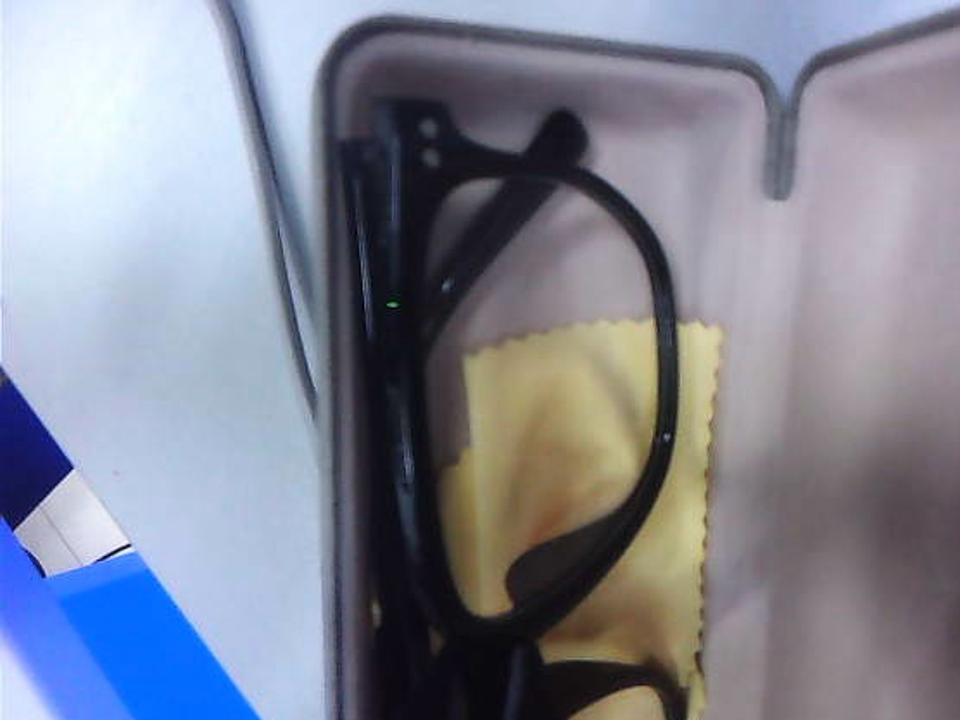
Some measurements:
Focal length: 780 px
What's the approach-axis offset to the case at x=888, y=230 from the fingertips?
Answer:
4.1 cm.
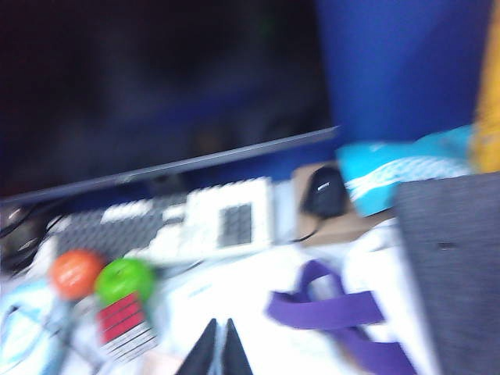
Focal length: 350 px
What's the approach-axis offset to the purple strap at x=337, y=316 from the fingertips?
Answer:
18.8 cm.
